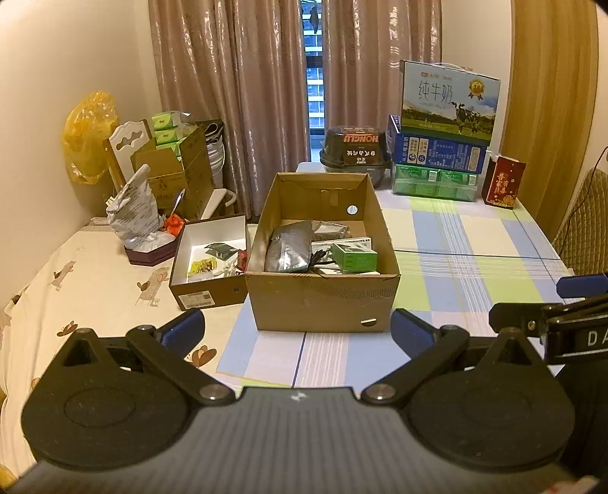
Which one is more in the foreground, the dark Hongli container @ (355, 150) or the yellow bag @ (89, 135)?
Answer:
the dark Hongli container
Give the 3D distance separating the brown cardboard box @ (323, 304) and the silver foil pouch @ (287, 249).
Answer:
around 0.157 metres
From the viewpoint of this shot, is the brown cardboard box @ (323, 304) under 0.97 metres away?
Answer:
yes
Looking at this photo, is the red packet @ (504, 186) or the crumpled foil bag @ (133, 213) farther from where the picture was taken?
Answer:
the crumpled foil bag
